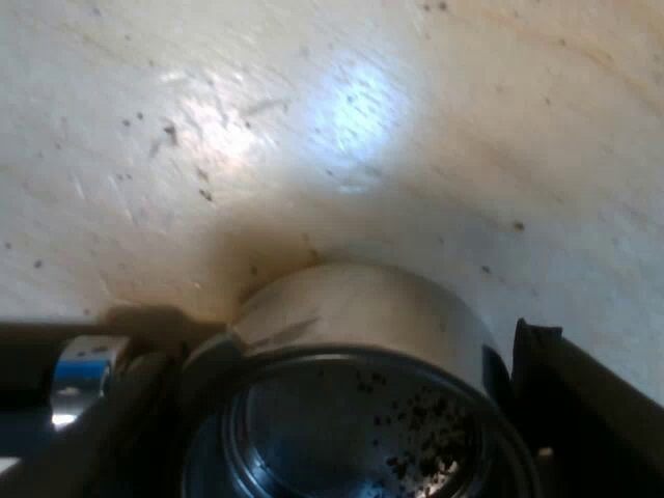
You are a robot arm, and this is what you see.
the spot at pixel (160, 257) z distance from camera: 13.5 cm
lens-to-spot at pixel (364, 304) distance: 10.6 cm
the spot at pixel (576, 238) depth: 12.0 cm
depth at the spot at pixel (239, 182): 12.6 cm
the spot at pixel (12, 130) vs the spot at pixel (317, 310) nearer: The spot at pixel (317, 310)
